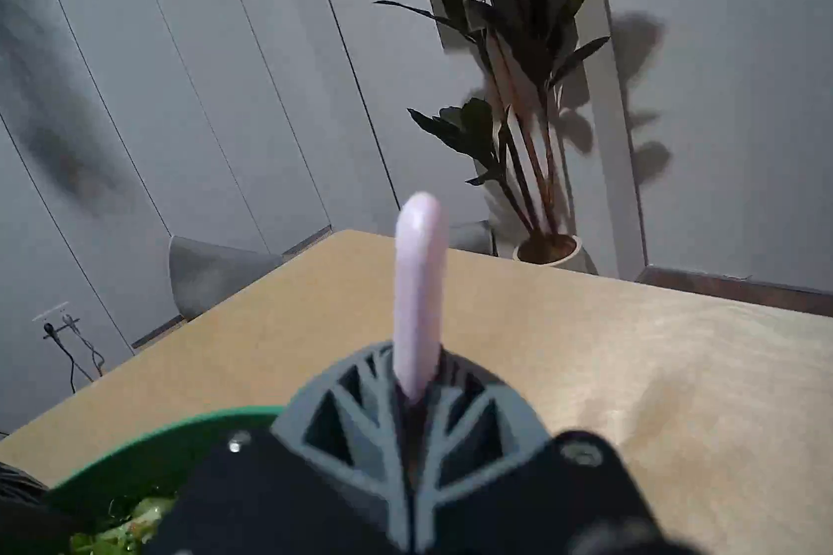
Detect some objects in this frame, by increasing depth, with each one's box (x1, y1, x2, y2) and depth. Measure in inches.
- gray chair: [449, 220, 498, 256], 73.2 in
- gray chair: [168, 236, 284, 320], 85.1 in

